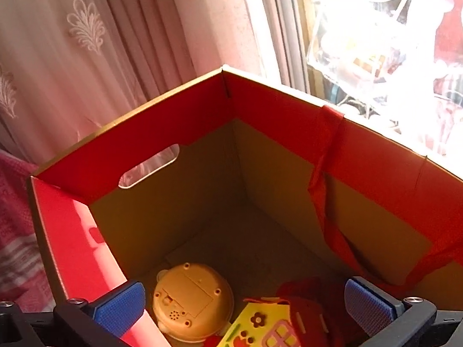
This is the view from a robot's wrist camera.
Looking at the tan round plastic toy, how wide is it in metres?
0.100
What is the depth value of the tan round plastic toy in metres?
0.374
